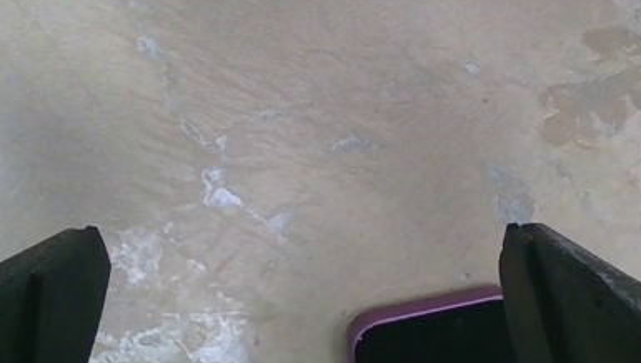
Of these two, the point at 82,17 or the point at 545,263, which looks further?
the point at 82,17

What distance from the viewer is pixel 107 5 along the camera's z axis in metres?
0.222

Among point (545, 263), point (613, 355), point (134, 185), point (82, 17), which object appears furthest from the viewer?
point (134, 185)

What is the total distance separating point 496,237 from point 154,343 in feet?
0.439

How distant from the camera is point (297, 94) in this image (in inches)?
9.59

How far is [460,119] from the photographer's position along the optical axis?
25.9 cm

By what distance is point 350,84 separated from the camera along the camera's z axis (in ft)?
0.809

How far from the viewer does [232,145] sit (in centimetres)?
24.5

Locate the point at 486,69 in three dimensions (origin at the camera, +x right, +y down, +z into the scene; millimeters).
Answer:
(60, -41, 255)

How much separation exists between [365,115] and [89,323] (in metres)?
0.135

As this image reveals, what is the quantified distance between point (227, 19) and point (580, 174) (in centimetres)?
14.9

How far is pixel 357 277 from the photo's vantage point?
0.891ft

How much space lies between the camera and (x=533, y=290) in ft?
0.445

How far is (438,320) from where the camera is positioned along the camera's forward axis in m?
0.274

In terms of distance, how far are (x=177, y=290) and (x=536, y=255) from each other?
0.156 meters

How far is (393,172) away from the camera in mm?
261

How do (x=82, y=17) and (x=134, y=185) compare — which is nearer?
(x=82, y=17)

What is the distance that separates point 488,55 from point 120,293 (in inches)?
6.08

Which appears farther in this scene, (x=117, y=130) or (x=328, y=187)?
(x=328, y=187)

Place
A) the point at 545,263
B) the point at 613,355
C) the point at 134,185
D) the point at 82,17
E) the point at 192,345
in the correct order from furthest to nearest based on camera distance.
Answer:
the point at 192,345
the point at 134,185
the point at 82,17
the point at 545,263
the point at 613,355

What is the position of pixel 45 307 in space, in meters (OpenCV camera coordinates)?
(-0.045, 0.020, 0.121)

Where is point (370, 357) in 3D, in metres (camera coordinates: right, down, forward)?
(0.019, 0.065, 0.273)

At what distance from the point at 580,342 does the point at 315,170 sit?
15.3 centimetres
